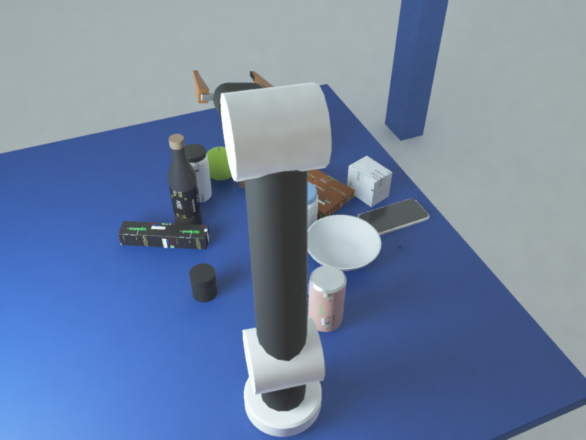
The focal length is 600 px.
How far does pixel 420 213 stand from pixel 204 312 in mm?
543

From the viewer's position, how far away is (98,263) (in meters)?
1.27

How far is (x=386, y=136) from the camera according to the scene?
2.80 m

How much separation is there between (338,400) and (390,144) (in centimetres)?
188.0

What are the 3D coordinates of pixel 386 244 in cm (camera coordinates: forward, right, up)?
(131.5, 20.5, -5.4)

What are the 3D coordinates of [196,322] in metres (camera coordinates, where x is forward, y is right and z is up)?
(1.157, -0.186, -0.197)

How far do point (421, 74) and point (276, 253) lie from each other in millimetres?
2000

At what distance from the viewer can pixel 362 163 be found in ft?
4.60

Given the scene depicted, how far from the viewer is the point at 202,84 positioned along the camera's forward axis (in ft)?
3.41

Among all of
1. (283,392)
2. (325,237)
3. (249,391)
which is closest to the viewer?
(283,392)

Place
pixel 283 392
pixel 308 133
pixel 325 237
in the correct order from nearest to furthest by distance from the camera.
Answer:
pixel 308 133 < pixel 283 392 < pixel 325 237

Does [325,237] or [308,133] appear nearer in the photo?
[308,133]

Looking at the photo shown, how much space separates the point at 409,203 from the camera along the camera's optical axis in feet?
4.60

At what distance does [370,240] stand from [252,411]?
475 mm

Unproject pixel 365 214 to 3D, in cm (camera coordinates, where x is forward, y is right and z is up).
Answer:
(137.3, 16.5, 1.3)

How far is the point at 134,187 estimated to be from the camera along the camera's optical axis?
4.752ft

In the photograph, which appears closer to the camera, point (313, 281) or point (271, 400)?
point (271, 400)

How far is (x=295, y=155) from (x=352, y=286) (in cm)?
61.2

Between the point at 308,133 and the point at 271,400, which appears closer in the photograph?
the point at 308,133

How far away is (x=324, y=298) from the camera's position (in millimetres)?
1071

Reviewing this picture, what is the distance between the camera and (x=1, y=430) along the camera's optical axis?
993 millimetres

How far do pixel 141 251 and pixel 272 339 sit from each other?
1.742 feet

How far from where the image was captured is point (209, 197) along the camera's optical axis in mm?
1413
